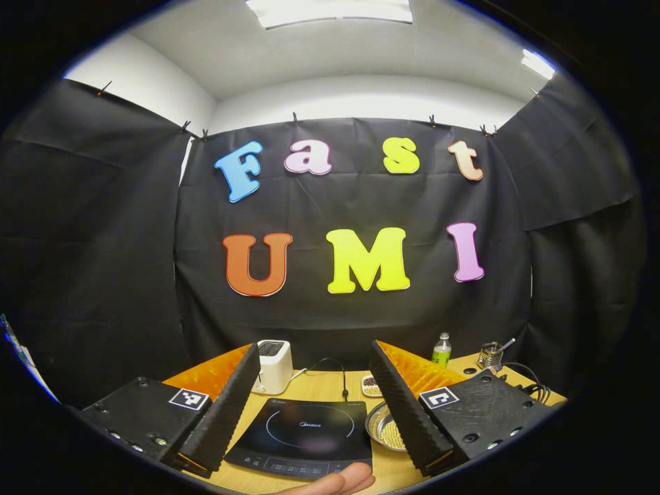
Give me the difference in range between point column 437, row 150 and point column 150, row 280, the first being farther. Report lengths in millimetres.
254 mm.
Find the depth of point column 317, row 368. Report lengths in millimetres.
791 mm.
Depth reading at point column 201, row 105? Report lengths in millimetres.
1539 mm.
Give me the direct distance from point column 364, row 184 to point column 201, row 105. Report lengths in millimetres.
2120 mm.
